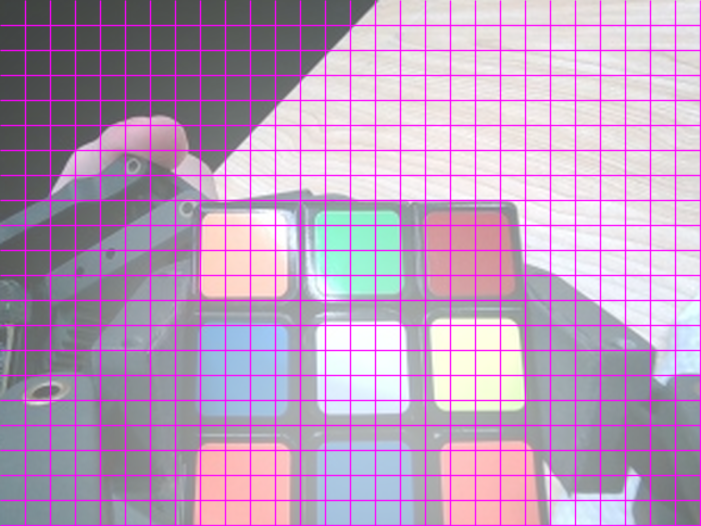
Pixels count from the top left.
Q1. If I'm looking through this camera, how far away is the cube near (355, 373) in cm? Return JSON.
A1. {"value_cm": 8.0}

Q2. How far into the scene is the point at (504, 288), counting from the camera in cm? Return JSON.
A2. {"value_cm": 8.5}

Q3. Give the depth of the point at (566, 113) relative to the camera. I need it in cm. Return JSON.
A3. {"value_cm": 27.9}

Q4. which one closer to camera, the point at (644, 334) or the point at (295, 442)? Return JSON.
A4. {"value": "point at (295, 442)"}

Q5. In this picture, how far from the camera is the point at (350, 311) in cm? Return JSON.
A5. {"value_cm": 8.2}

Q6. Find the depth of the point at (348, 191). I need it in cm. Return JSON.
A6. {"value_cm": 33.7}

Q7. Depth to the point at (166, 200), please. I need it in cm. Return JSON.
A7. {"value_cm": 13.2}

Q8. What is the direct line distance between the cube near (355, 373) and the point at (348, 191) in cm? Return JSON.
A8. {"value_cm": 26.5}

